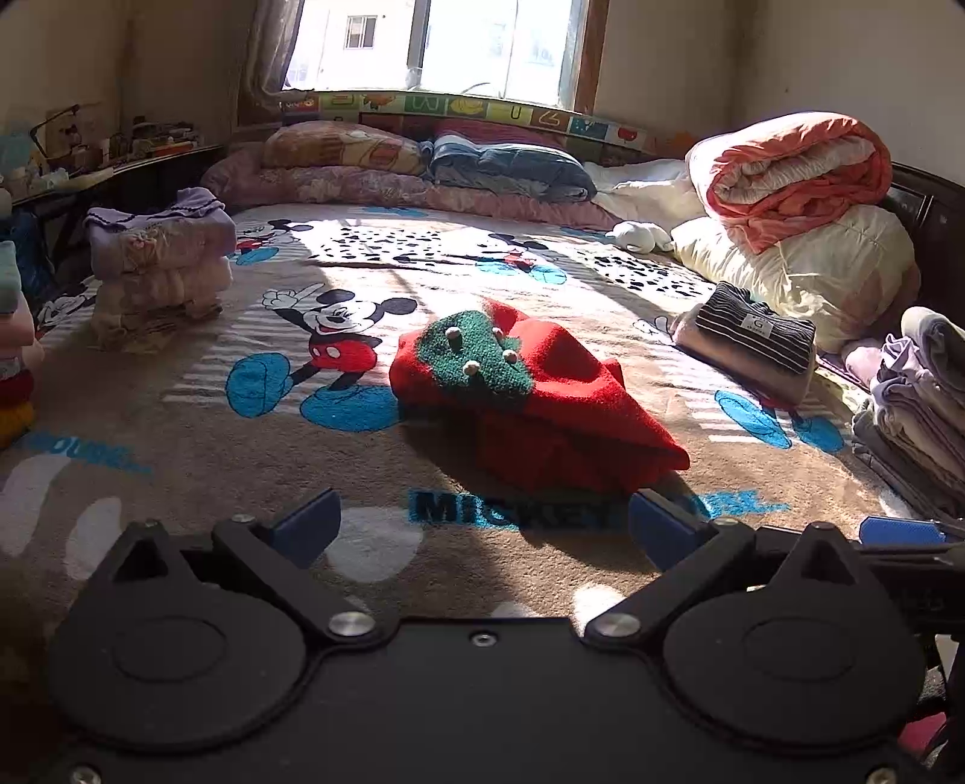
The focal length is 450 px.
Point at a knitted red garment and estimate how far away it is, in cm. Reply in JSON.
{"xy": [558, 417], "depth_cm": 36.0}
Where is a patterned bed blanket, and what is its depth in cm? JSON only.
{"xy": [246, 415], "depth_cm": 38.7}
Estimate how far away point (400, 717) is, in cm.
4.3
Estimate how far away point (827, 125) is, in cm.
71.1
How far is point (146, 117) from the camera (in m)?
1.338
